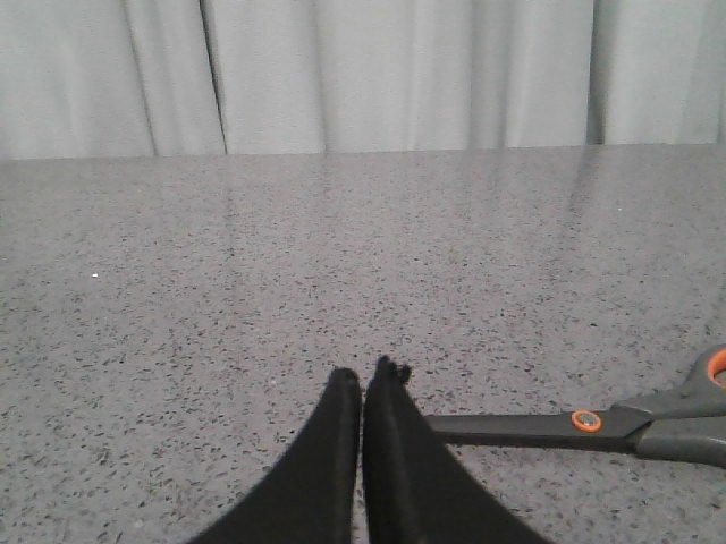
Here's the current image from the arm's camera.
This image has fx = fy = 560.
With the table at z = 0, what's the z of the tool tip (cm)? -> approx. 8.1 centimetres
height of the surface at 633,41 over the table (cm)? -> approx. 10.7 centimetres
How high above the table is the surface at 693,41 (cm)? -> approx. 10.8 centimetres
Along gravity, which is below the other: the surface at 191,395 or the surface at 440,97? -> the surface at 191,395
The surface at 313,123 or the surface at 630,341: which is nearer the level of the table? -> the surface at 630,341
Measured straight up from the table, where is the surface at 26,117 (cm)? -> approx. 4.7 centimetres
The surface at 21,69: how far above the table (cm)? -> approx. 9.1 centimetres
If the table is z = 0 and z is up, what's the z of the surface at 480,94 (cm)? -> approx. 5.5 centimetres
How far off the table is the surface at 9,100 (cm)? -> approx. 6.3 centimetres
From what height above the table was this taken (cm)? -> approx. 16.1 centimetres
